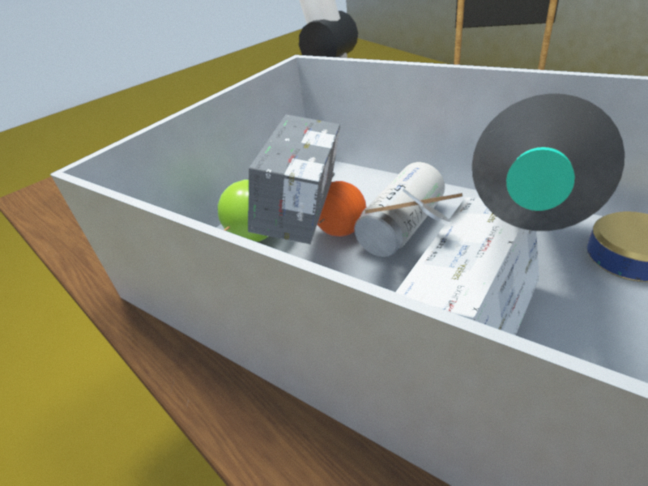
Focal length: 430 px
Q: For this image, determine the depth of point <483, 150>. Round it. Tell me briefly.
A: 28 centimetres or so.
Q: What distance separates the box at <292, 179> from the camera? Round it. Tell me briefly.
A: 39 centimetres, roughly.
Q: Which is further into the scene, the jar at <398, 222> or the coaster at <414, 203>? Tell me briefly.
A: The jar, I'd say.
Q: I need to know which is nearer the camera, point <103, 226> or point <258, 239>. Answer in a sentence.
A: Point <103, 226> is nearer.
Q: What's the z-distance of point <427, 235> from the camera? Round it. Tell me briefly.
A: 55 centimetres.
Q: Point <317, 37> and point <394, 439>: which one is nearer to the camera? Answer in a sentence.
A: That's point <394, 439>.
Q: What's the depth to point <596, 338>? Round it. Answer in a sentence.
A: Its depth is about 40 centimetres.
